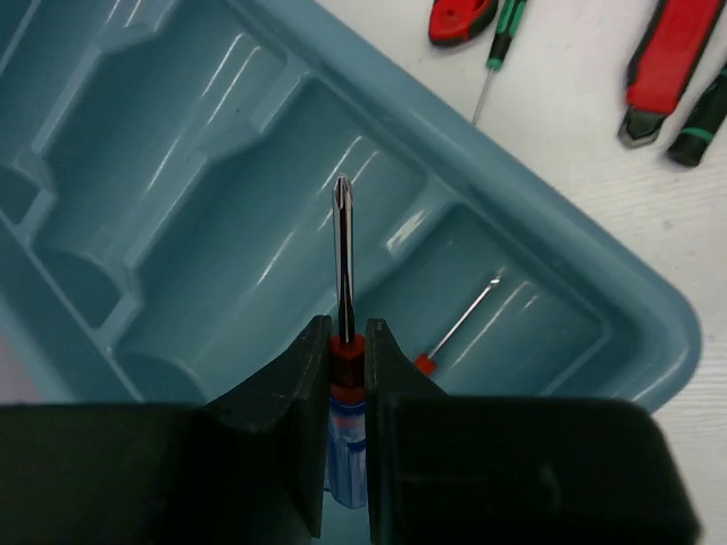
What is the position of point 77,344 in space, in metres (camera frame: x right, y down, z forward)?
(-0.206, 0.047, 0.313)

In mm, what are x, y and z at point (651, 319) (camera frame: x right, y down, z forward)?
(113, 16, 174)

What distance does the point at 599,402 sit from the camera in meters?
0.035

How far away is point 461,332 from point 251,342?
0.156m

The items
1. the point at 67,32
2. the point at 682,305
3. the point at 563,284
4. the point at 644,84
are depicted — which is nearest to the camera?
the point at 682,305

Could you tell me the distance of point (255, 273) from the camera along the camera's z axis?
12.79 inches

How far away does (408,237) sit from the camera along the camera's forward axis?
24.6 centimetres

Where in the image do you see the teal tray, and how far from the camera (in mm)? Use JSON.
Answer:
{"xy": [545, 216], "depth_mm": 187}

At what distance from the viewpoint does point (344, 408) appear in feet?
0.441

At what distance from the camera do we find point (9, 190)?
383mm

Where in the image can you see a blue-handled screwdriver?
(342, 256)

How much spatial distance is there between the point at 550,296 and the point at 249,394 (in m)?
0.212

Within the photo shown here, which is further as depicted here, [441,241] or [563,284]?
[441,241]

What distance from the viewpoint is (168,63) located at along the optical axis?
0.320 meters

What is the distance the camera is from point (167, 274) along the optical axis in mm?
301

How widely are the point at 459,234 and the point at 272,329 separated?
153 millimetres

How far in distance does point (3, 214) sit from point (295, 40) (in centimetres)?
29.7

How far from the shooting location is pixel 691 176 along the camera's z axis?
0.246 meters

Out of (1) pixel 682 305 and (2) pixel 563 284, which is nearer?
(1) pixel 682 305
